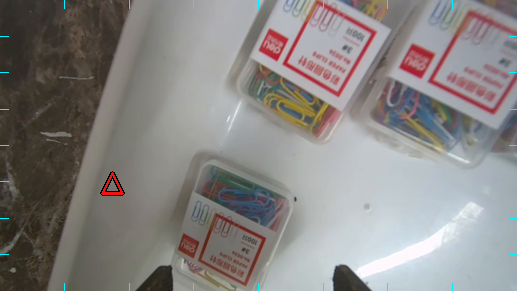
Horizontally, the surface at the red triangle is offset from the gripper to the left.
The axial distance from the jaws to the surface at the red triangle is 0.062 meters.
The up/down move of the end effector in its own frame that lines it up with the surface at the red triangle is 0.008 meters up.
